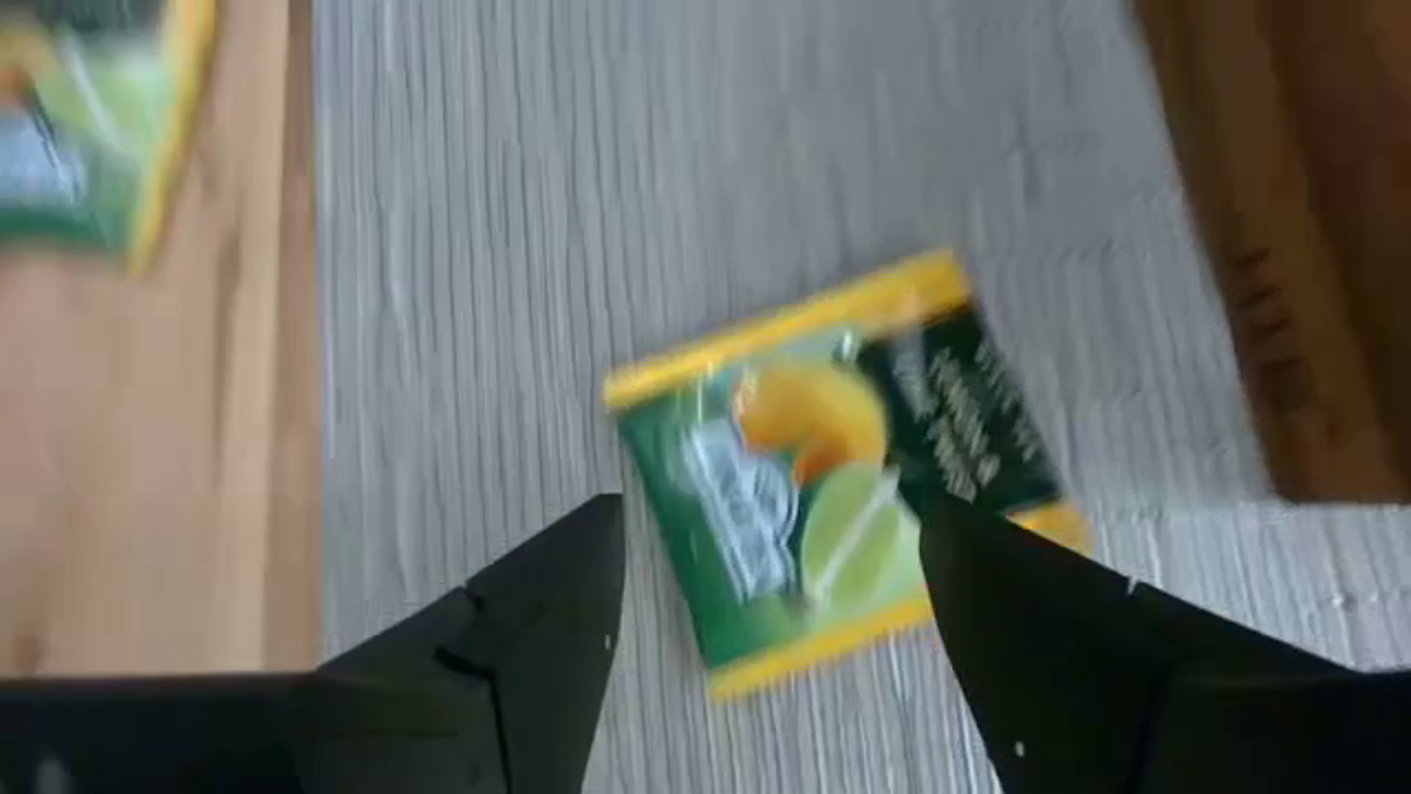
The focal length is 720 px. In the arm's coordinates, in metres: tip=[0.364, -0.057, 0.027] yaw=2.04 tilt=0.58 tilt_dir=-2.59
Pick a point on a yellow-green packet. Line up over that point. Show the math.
Yellow-green packet: pixel (841, 411)
Going straight down, the gripper lands at: (782, 527)
Gap right in the picture ≈ 0.012 m
Gap up in the picture ≈ 0.022 m
Picture right, in the arm's axes = (cos(yaw), sin(yaw)) = (cos(2.04), sin(2.04)) = (-0.452, 0.892)
Picture up, in the arm's axes = (-sin(yaw), cos(yaw)) = (-0.892, -0.452)
Move = gap right × picture right + gap up × picture up = 0.012 × (-0.452, 0.892) + 0.022 × (-0.892, -0.452) = (-0.025, 0.001) m
Target = tip + move = (0.364, -0.057) + (-0.025, 0.001) = (0.339, -0.056) m
Length of the move = √((-0.025)² + 0.001²) = 0.025 m
Already lined up (within 0.02 m)? 0.025 ≥ 0.02, so no
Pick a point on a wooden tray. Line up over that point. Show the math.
Wooden tray: pixel (159, 365)
Going straight down, the gripper lands at: (782, 527)
Gap right in the picture ≈ -0.129 m
Gap up in the picture ≈ 0.033 m
Picture right, in the arm's axes = (cos(yaw), sin(yaw)) = (cos(2.04), sin(2.04)) = (-0.452, 0.892)
Picture up, in the arm's axes = (-sin(yaw), cos(yaw)) = (-0.892, -0.452)
Move = gap right × picture right + gap up × picture up = -0.129 × (-0.452, 0.892) + 0.033 × (-0.892, -0.452) = (0.029, -0.130) m
Target = tip + move = (0.364, -0.057) + (0.029, -0.130) = (0.393, -0.187) m
Length of the move = √(0.029² + (-0.130)²) = 0.133 m
Already lined up (within 0.02 m)? 0.133 ≥ 0.02, so no
